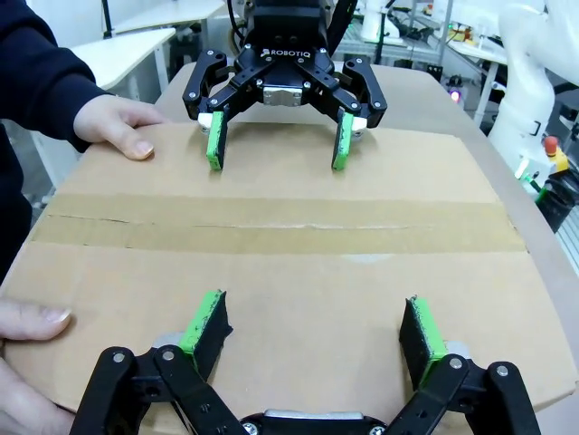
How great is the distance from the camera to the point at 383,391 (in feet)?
0.408

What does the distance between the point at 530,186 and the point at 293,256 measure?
0.651m

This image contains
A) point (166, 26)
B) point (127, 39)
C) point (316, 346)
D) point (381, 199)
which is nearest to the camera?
point (316, 346)

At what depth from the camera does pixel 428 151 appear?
254 millimetres

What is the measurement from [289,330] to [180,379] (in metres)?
0.069

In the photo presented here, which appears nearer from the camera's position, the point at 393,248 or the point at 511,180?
the point at 393,248

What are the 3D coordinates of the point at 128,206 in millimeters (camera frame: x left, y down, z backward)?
(108, -11, -203)

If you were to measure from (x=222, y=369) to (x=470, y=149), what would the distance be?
1.628 ft

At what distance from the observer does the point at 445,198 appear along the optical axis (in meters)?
0.213

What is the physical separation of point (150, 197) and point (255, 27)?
149 millimetres

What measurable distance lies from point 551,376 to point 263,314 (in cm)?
15.3

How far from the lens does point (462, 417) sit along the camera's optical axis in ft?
0.348

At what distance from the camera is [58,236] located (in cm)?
18.1

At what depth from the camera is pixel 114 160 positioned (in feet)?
0.786

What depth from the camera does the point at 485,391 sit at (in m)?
0.082

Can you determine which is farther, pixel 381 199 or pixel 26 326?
pixel 381 199

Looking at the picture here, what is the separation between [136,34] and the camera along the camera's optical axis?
104.7cm

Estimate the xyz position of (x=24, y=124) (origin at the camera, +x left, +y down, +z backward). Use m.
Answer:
(0.303, -0.112, -0.276)

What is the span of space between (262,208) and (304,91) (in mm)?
102

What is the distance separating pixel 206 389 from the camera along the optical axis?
0.081 meters

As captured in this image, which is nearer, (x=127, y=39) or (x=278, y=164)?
(x=278, y=164)

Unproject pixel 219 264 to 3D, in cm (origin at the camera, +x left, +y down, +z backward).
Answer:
(3.8, 2.2, -17.2)

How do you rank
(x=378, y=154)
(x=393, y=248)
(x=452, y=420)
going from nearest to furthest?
(x=452, y=420), (x=393, y=248), (x=378, y=154)
